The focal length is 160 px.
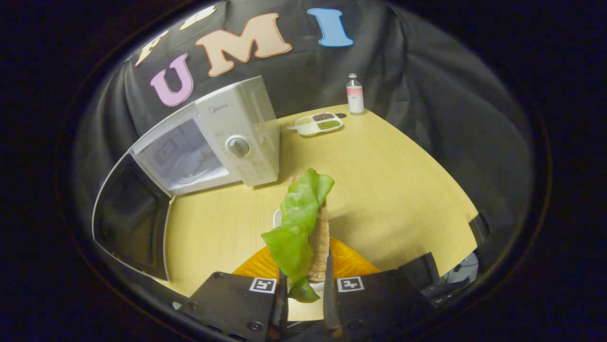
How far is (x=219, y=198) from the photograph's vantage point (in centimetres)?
34.9

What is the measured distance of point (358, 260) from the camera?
89 millimetres

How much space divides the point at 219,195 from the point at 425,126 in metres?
1.016

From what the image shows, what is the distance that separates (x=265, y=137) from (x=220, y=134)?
9.6cm

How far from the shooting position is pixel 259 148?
0.883 ft

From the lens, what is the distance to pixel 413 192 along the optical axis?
25.0 centimetres

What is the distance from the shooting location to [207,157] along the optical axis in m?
0.423

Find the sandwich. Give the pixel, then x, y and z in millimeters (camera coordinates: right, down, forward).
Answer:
[318,242], at (12, 61, 108)

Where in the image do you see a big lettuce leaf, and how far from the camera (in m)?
(296, 228), 0.099 m

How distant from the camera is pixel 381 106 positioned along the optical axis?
0.659 m

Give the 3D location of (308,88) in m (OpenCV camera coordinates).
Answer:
(0.020, -0.414, 0.557)

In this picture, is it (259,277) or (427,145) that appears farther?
(427,145)

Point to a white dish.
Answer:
(278, 219)

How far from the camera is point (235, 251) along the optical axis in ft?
0.780

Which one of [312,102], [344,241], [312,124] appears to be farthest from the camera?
[312,102]

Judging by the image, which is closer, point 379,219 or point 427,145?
point 379,219

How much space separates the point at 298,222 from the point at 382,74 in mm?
819

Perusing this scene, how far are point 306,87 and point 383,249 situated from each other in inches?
26.42

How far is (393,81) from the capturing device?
0.545 metres

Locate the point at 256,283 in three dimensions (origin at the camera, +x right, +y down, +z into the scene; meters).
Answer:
(-0.026, 0.067, 0.059)
